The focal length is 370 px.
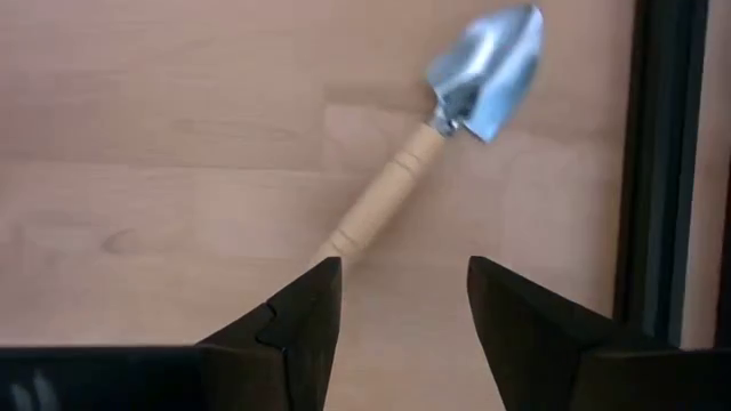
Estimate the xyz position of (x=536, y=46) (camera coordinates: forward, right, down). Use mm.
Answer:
(188, 87, -83)

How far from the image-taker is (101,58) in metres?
0.20

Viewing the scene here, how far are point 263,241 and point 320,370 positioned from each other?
0.13 m

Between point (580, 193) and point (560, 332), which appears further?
point (580, 193)

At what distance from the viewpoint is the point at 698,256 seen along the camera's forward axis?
185 millimetres

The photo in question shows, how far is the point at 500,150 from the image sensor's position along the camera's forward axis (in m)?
0.19

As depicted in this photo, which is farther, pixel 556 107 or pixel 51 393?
pixel 556 107

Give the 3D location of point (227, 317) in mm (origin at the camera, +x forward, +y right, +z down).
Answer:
(200, -76, 60)

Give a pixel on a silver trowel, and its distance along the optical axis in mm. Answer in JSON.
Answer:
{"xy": [486, 70], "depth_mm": 185}

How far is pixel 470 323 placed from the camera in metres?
0.20

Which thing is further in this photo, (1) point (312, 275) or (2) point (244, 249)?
(2) point (244, 249)

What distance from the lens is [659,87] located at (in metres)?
0.18

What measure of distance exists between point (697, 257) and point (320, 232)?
0.632ft

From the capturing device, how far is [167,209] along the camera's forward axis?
199mm

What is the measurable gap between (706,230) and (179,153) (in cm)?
27.6

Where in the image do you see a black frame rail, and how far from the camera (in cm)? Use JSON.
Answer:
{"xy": [657, 171], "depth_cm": 18.0}

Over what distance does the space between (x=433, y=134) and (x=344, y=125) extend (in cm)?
4.7

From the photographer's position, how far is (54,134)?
7.86 inches

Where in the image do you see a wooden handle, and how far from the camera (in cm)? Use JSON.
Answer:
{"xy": [383, 206], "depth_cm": 19.1}

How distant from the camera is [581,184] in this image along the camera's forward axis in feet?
0.64
